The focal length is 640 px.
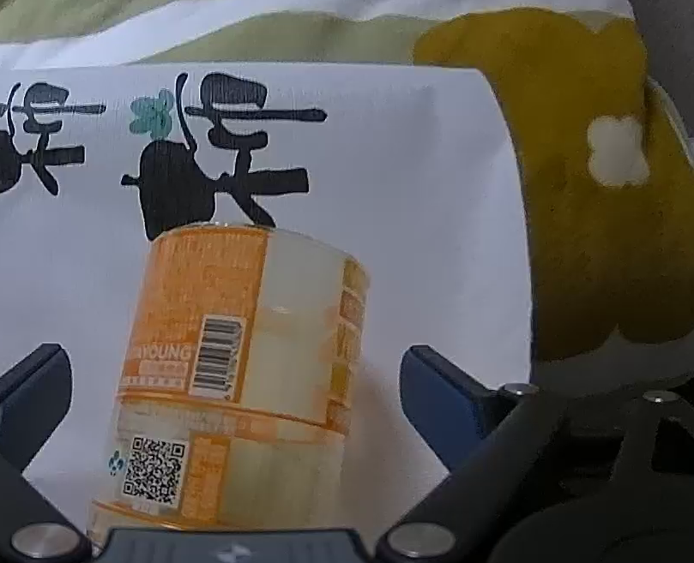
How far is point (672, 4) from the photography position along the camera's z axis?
2.015ft

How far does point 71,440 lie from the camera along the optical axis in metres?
0.175

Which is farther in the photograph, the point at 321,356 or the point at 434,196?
the point at 434,196

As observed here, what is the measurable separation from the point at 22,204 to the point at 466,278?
0.150m

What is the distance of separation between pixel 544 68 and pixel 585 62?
0.033m

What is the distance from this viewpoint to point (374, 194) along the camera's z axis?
21.3 cm

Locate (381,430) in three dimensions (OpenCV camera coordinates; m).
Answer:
(0.011, 0.044, 0.185)

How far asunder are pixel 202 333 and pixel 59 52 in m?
0.384

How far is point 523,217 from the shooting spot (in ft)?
0.654

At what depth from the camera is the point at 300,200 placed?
21.0 cm

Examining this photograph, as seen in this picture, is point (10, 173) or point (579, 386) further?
point (579, 386)

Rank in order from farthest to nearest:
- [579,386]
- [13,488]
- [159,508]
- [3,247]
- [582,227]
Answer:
[579,386] → [582,227] → [3,247] → [159,508] → [13,488]

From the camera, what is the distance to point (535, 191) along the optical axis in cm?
34.1

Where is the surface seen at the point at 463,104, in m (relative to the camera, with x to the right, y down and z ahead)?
(0.045, -0.065, 0.230)

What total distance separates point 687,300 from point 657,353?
0.041 m

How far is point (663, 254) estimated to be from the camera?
1.190 ft

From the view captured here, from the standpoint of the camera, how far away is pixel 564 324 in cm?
35.3

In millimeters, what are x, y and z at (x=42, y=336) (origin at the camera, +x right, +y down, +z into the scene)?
(-94, 19, 184)

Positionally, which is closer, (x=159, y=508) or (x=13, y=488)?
(x=13, y=488)

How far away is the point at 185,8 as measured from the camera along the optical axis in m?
0.432

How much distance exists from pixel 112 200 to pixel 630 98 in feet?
1.059

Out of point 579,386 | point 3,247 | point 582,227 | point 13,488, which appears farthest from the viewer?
point 579,386
